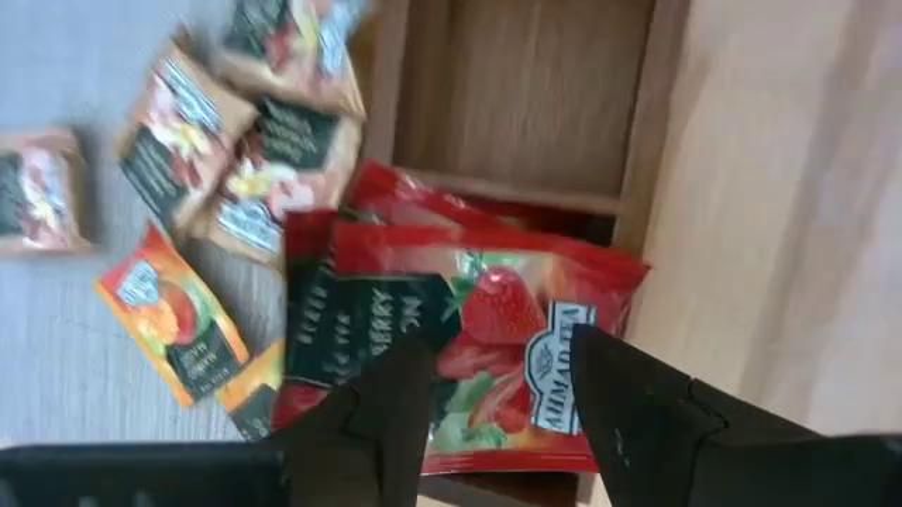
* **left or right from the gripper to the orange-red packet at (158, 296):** Left
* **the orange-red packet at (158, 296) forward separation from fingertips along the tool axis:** 9.6 cm
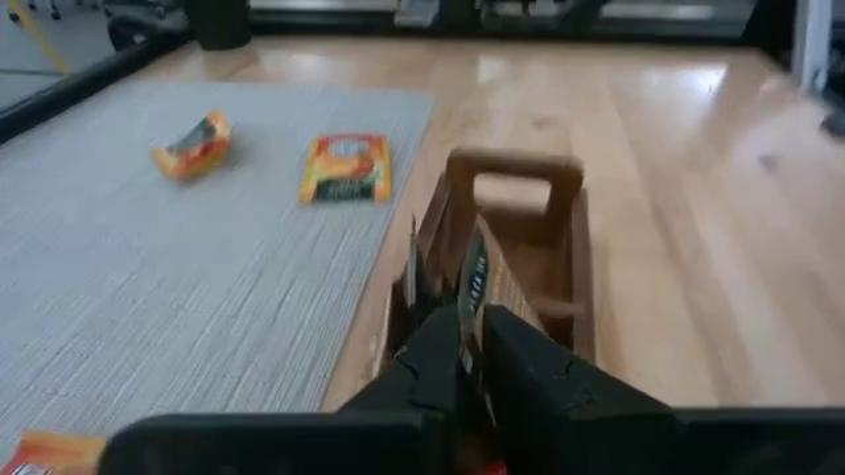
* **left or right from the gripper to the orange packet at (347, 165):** Left
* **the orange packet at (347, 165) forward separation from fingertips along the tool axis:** 22.9 cm
